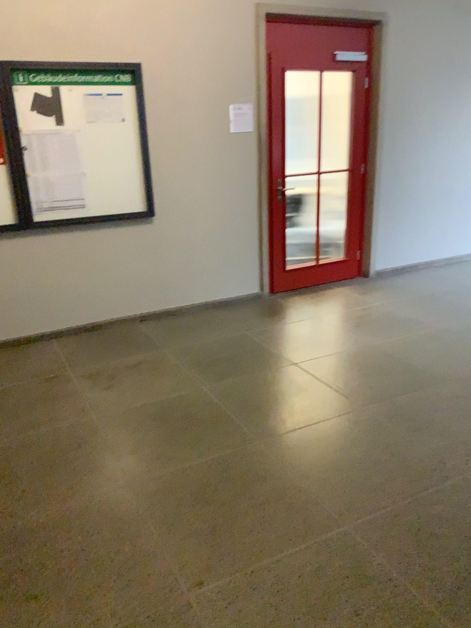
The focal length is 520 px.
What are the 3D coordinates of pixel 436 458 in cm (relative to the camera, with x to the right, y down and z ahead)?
(96, 72, 246)

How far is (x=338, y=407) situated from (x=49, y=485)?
1564mm

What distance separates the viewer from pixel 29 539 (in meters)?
2.04

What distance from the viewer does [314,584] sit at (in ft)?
5.91

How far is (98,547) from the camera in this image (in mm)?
1988

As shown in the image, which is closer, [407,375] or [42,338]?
[407,375]

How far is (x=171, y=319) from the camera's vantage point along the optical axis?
441cm

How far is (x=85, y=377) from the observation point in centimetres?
339

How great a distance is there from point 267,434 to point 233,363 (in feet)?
2.97

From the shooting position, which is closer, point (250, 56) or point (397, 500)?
point (397, 500)

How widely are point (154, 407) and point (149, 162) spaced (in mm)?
2053

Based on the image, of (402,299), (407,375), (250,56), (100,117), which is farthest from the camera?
(402,299)

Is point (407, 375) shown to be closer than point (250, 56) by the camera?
Yes

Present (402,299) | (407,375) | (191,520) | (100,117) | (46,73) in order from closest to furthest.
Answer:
(191,520), (407,375), (46,73), (100,117), (402,299)

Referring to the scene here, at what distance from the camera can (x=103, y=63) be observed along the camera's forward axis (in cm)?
376

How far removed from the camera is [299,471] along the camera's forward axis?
94.6 inches

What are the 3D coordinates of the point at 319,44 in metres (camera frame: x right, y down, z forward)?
(0.74, -2.30, 4.57)

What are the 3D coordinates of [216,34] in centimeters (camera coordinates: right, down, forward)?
(-15, -215, 410)

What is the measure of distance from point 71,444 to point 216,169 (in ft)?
8.66

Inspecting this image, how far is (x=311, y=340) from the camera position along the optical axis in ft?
12.7

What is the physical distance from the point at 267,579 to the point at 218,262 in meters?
3.14

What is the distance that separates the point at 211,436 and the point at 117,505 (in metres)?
0.65

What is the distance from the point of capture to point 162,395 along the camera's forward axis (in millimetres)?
3156
